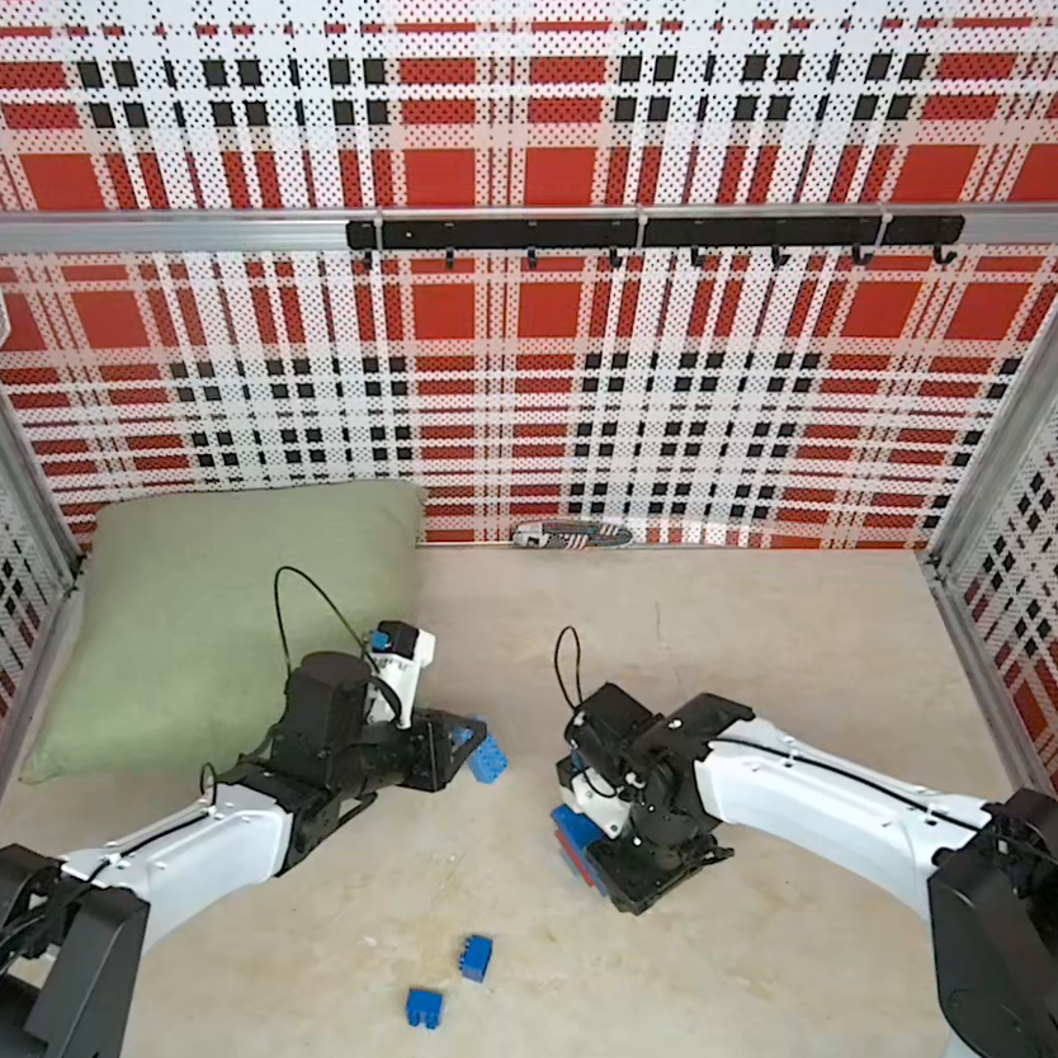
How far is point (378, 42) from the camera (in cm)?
80.5
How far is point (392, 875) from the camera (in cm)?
94.9
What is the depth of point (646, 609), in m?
1.19
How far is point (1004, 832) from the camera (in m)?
0.51
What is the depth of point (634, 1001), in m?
0.87
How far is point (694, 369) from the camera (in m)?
1.08
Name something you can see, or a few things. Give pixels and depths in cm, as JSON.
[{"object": "black hook rail", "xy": [365, 234], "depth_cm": 89.7}, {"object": "flag print rolled pouch", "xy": [537, 532], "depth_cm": 123.4}]
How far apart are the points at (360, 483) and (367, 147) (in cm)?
42.4
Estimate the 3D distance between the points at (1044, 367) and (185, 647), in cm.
98.2
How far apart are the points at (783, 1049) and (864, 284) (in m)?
0.78
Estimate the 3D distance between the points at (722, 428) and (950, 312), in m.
0.27
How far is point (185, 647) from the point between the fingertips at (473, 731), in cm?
32.4
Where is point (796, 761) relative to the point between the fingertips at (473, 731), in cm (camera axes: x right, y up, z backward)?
20.4, 0.9, 30.1
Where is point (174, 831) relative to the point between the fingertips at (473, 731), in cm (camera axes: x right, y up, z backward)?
-18.6, -3.2, 31.8
